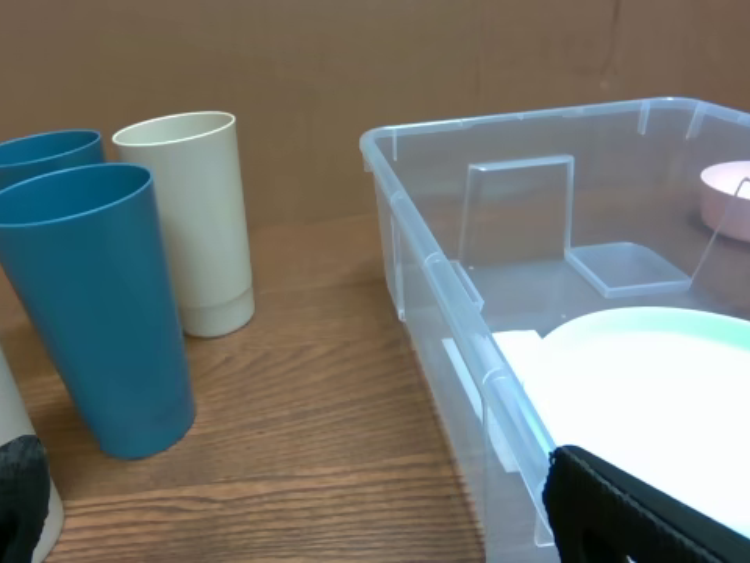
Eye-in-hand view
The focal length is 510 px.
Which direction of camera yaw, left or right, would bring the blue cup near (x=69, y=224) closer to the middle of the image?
Left

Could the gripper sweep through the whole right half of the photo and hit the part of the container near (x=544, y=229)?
Yes

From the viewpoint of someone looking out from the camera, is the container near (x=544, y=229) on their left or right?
Right

